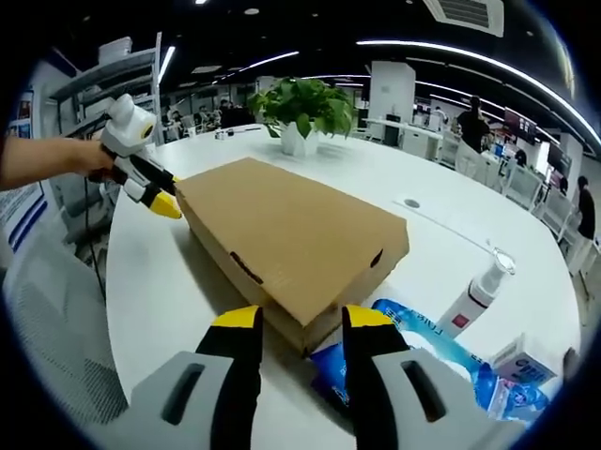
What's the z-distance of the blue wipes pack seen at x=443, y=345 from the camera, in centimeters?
Looks like 11.9 cm.
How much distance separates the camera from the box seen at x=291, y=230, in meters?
0.162 m, roughly.
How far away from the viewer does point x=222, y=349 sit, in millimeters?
Depth: 63 mm.
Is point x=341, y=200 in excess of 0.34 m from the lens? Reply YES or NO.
NO.
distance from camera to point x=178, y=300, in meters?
Close to 0.197 m.
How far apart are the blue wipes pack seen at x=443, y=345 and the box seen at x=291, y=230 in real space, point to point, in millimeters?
I get 181 mm.
